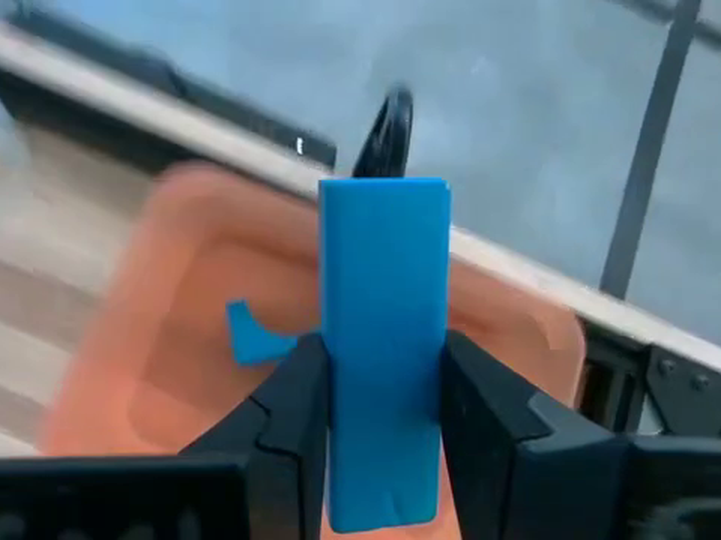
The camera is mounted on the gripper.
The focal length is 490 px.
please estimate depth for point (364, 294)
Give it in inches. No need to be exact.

3

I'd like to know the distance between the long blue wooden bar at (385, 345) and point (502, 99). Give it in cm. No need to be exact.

117

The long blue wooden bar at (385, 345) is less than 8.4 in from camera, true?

Yes

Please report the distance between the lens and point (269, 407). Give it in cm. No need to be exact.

7

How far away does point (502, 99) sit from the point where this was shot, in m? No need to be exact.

1.14

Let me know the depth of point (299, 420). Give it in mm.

68

